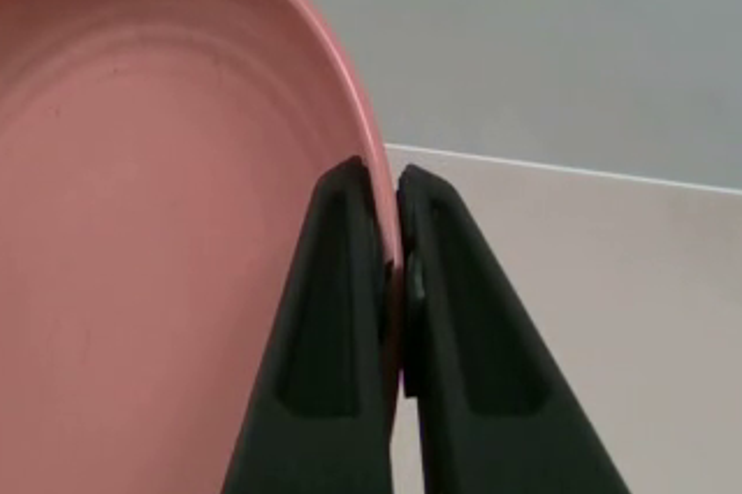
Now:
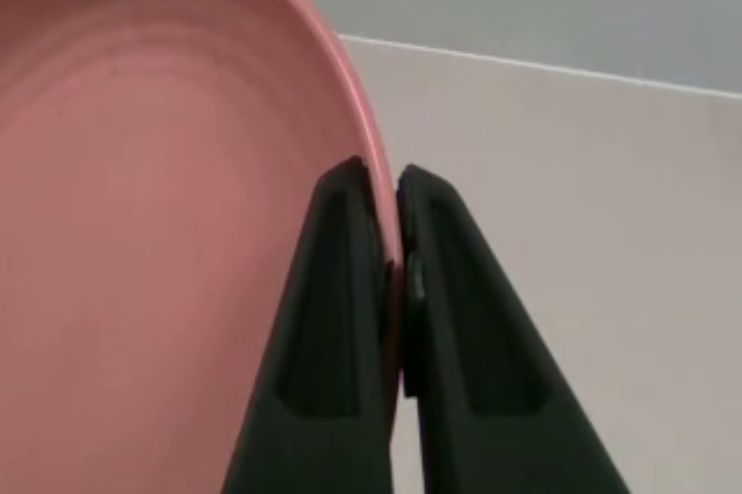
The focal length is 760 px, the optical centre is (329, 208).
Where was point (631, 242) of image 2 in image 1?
[595, 336]
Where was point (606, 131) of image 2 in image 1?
[570, 223]
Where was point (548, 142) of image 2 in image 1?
[514, 237]
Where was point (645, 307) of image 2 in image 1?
[610, 402]
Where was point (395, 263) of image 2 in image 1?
on the gripper
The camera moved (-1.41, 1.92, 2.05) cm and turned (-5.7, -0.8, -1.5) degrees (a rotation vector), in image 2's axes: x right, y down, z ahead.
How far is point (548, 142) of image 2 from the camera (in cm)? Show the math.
Match in image 1: (514, 237)
Lens distortion: small
Without the rotation = (514, 237) rotated by (5.7, 0.8, 1.5) degrees = (526, 166)
Parallax in y = 166 - 142 = 24 px
Pixels from centre = 166 - 208 = -42 px
Depth = (focal length · move down - pixels from centre · move ahead) / parallax = (760 · 1.92 - (-42) · 2.05) / 24 = (1459.2 - (-86.1)) / 24 = 1545.3 / 24 = 64.4 cm
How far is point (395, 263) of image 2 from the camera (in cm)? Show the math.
Match in image 1: it moves with the camera, so can't triangulate
Estimated depth ≈ 10.3 cm
